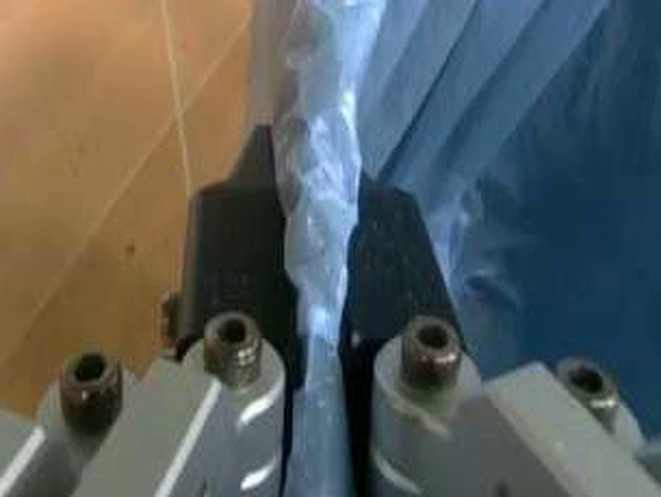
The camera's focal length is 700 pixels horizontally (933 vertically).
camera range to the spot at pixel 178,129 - 47.8 cm.
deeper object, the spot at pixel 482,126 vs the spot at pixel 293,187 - The spot at pixel 482,126.
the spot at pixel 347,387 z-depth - 10.1 cm.
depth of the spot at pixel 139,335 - 42.5 cm.
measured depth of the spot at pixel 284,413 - 9.9 cm.
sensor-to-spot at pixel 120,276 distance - 43.1 cm.
